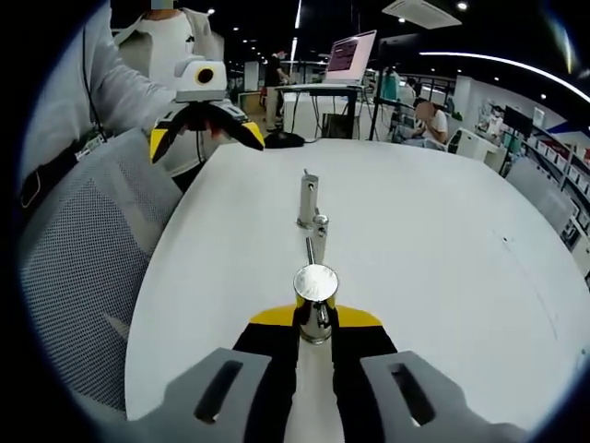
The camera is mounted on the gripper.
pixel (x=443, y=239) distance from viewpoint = 9.2 inches.
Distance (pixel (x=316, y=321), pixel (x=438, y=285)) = 6.3 inches.
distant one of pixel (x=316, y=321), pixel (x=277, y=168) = Pixel (x=277, y=168).
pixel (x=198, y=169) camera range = 20.8 inches.
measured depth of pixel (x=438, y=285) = 7.0 inches.
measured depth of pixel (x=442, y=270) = 7.5 inches.
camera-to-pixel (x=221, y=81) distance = 8.2 inches.
